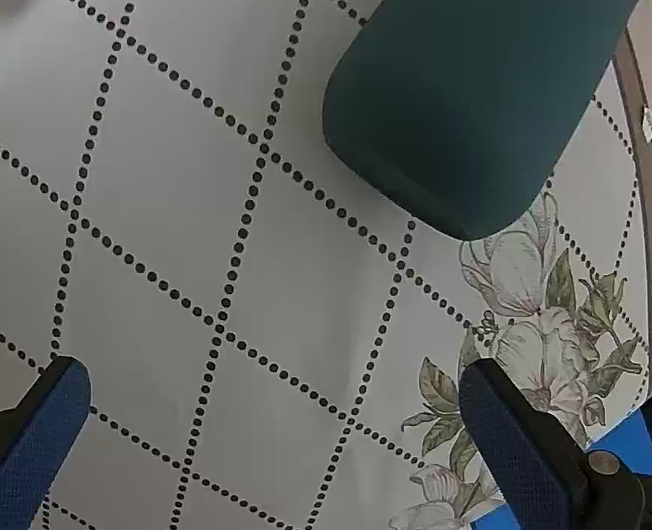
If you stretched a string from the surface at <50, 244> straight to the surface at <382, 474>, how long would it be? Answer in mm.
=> 183 millimeters
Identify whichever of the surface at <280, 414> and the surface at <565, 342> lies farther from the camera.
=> the surface at <565, 342>
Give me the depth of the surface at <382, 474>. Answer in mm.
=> 214 millimeters
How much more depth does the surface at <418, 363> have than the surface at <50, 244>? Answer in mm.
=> 49 millimeters
